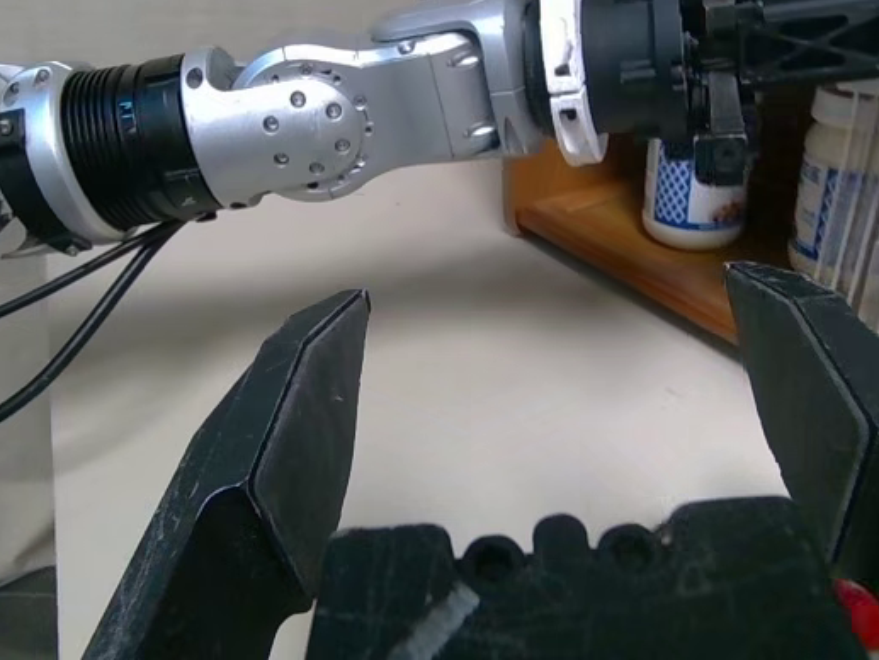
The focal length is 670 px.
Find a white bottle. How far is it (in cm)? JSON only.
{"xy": [692, 216], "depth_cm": 34.4}
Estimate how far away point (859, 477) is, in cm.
6.8
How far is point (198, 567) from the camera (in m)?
0.063
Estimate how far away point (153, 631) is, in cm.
5.7
